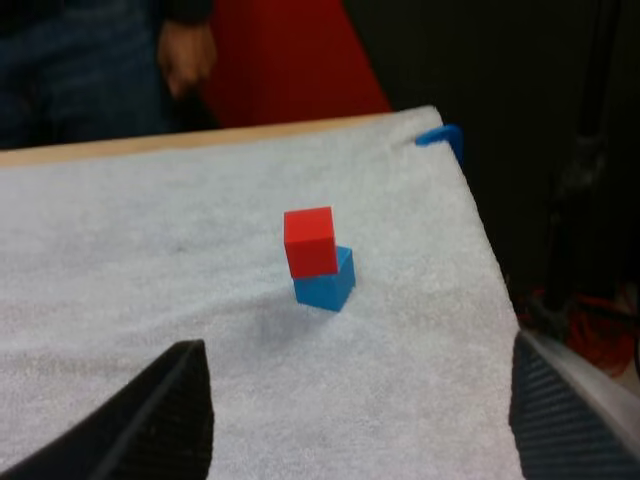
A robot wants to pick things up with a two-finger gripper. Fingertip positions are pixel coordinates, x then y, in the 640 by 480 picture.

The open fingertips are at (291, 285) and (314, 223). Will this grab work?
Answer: Yes

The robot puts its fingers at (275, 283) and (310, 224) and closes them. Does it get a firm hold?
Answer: Yes

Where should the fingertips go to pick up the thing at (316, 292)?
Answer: [[262, 245], [365, 246]]

